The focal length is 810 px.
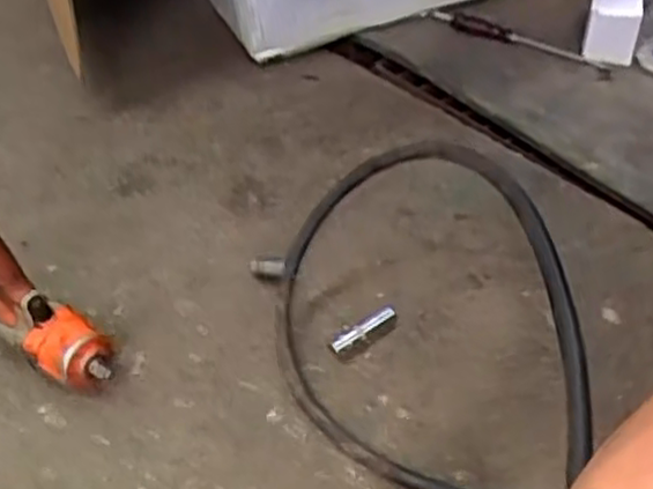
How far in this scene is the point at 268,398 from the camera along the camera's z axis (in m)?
0.815

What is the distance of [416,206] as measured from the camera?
98.4cm

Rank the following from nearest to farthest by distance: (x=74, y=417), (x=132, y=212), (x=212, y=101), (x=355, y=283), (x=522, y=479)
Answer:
1. (x=522, y=479)
2. (x=74, y=417)
3. (x=355, y=283)
4. (x=132, y=212)
5. (x=212, y=101)

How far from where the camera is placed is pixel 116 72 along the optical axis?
48.25 inches

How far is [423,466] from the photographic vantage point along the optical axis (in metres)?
0.751

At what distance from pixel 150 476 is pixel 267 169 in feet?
1.559

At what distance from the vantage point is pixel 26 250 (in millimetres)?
996

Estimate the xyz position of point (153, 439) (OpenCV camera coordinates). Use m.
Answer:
(-0.171, 0.194, 0.795)

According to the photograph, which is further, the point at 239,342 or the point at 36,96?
the point at 36,96

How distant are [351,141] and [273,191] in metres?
0.125

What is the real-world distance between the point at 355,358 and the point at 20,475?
1.146ft

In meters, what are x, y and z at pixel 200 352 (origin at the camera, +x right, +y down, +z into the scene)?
(-0.135, 0.117, 0.871)

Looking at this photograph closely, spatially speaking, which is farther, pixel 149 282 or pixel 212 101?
pixel 212 101

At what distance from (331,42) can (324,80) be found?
7.6cm

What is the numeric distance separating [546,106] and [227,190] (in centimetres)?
44.0

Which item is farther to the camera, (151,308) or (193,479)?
(151,308)

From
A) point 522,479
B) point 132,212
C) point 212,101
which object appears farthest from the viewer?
point 212,101

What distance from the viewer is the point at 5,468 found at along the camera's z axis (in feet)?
2.568

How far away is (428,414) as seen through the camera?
793 mm

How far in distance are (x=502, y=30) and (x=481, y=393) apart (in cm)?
63.3

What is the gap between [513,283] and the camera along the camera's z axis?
3.001 feet

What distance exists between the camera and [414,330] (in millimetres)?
866

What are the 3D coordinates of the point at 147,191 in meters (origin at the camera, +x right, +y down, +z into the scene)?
(-0.228, -0.065, 1.062)
